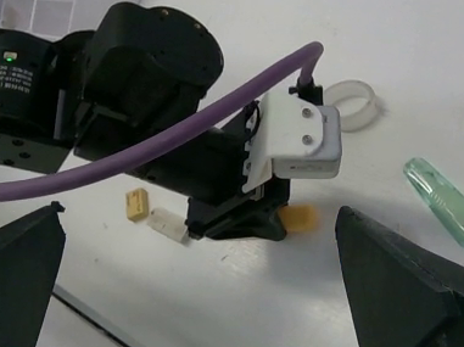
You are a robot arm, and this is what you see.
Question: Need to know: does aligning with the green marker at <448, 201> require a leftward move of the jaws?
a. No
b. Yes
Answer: a

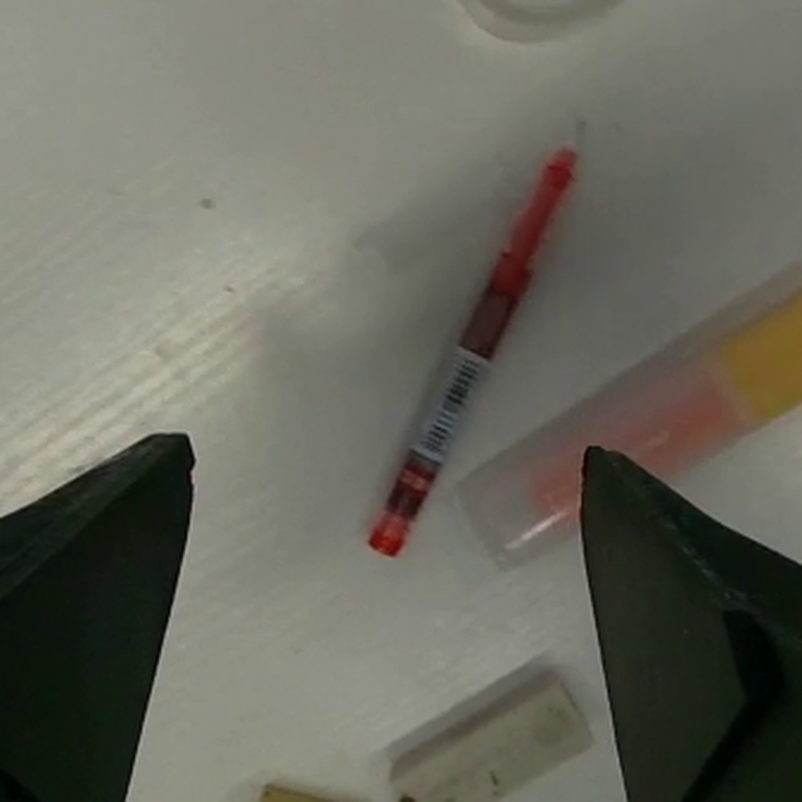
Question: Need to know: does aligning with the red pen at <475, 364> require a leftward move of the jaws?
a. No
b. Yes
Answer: a

